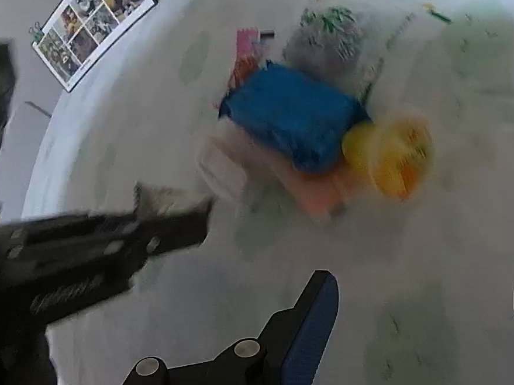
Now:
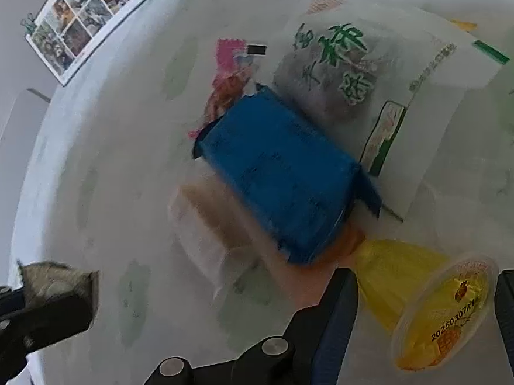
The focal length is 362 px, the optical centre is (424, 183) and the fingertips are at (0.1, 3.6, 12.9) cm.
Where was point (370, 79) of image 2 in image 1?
[357, 42]
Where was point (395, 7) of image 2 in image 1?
out of view
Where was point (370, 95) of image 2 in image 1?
[358, 52]
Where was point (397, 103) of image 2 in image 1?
[377, 56]
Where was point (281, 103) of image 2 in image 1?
[290, 69]
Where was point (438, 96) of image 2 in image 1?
[404, 48]
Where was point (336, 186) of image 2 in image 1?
[340, 114]
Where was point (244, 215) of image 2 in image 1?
[264, 149]
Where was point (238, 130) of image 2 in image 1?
[261, 87]
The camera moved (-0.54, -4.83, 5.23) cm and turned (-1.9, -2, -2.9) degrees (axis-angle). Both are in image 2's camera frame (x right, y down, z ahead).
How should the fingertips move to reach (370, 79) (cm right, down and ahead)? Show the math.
In image 1: (357, 42)
Lens distortion: too large to triangulate
Depth: about 14.1 cm
Right of the camera: about -2.2 cm
Down from the camera: about -4.2 cm
Offset = (right, down, depth) - fingertips = (-2.2, -4.2, 14.1) - (0.1, 3.6, 12.9) = (-2.3, -7.8, 1.2) cm
Would the fingertips close on that exact spot? no
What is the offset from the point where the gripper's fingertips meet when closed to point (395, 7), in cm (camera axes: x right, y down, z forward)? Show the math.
In image 1: out of view, so can't triangulate
Depth: about 14.5 cm
Right of the camera: about -1.3 cm
Down from the camera: about -7.7 cm
Offset = (right, down, depth) - fingertips = (-1.3, -7.7, 14.5) - (0.1, 3.6, 12.9) = (-1.4, -11.3, 1.6) cm
Would the fingertips close on that exact spot? no
